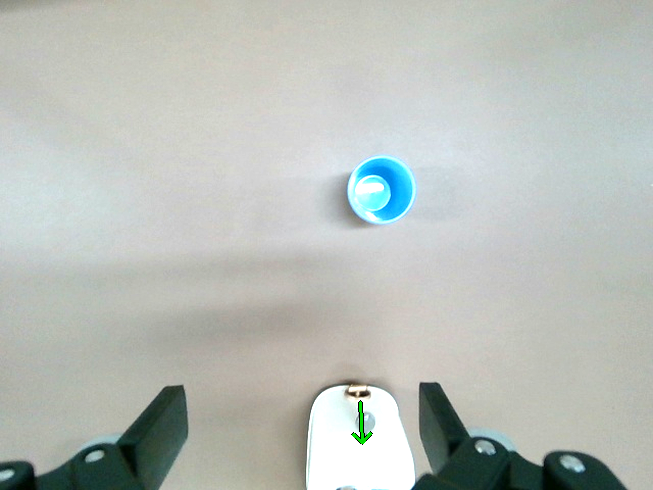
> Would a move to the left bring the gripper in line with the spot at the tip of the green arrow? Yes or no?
No
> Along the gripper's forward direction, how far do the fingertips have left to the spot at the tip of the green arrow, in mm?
~289 mm
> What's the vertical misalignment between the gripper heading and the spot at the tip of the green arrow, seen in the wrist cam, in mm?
Down: 212 mm
